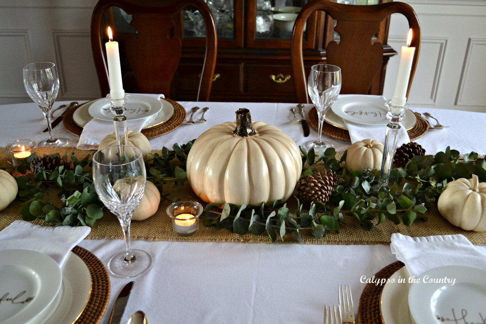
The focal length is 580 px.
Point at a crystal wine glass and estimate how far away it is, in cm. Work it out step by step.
Pixel: (122, 199)
Endpoints: (115, 145), (131, 276)
Span in pixels = √((131 - 115)² + (276 - 145)²) = 132 px
Real span ≈ 22.3 cm
Distance = focal length · real span / span in pixels = 580 · 22.3 / 132 = 98.0 cm
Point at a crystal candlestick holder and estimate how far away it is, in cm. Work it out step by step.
Pixel: (391, 139)
Endpoints: (381, 185), (396, 106)
Span in pixels = √((396 - 381)² + (185 - 106)²) = 80 px
Real span ≈ 16.1 cm
Distance = focal length · real span / span in pixels = 580 · 16.1 / 80 = 116.7 cm
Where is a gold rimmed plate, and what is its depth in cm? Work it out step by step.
Pixel: (155, 121)
Endpoints: (72, 114), (173, 114)
Span in pixels = 173 - 72 = 101 px
Real span ≈ 26.6 cm
Distance = focal length · real span / span in pixels = 580 · 26.6 / 101 = 152.8 cm
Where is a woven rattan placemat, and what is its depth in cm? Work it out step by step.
Pixel: (147, 132)
Endpoints: (63, 124), (184, 120)
Span in pixels = √((184 - 63)² + (124 - 120)²) = 121 px
Real span ≈ 31.1 cm
Distance = focal length · real span / span in pixels = 580 · 31.1 / 121 = 149.1 cm
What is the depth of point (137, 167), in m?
0.965
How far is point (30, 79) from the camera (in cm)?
133.5
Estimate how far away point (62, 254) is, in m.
1.017
